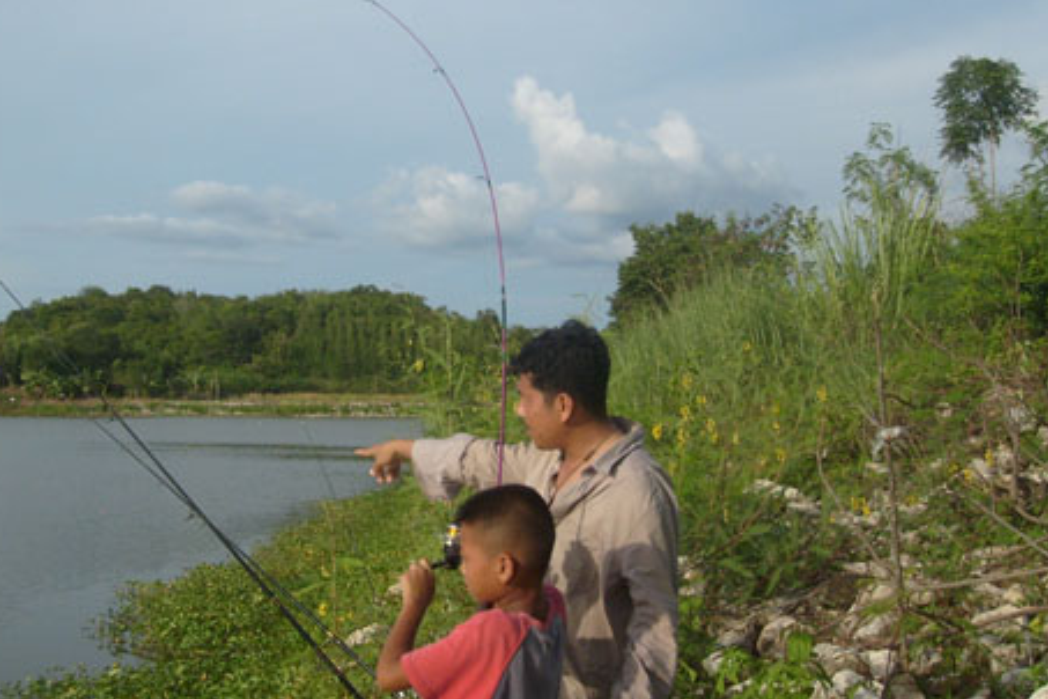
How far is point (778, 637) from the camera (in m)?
4.047
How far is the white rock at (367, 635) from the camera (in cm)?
535.7
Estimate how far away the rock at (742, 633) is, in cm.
414.6
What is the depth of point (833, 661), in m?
3.729
